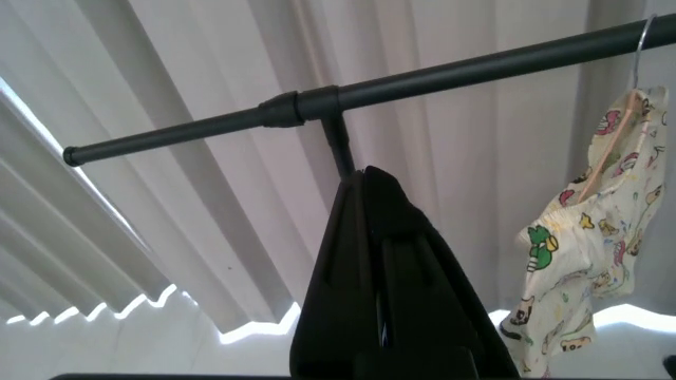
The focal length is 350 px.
depth at the point at [209, 231]	122cm
the point at [24, 107] depth from viewpoint	100cm
depth of the point at [207, 86]	84cm
distance from camera to the point at [76, 263]	157cm
sensor-to-point at [209, 169] distance	105cm
